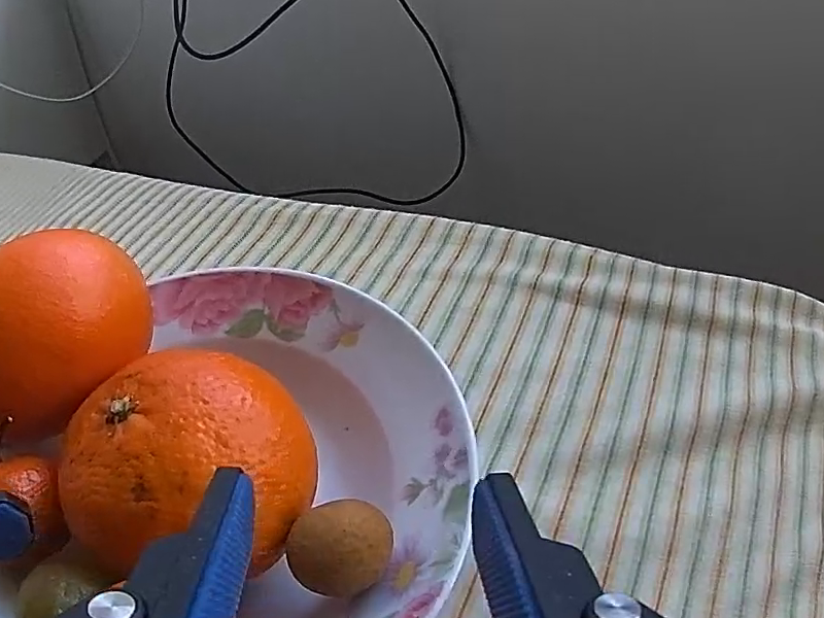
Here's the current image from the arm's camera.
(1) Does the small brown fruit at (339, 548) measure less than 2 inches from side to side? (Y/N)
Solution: Y
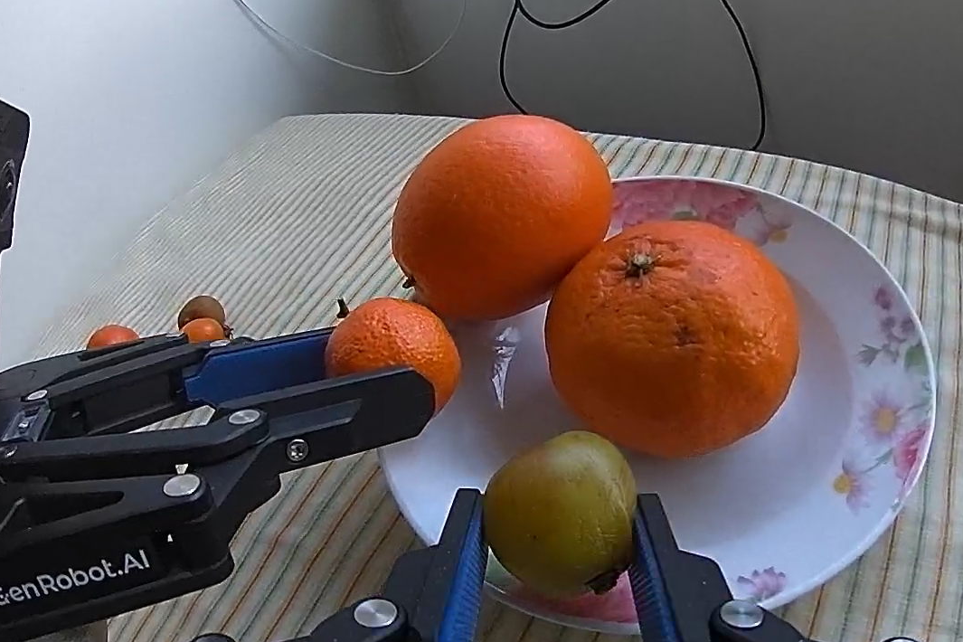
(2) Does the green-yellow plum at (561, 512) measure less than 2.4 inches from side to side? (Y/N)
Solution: Y
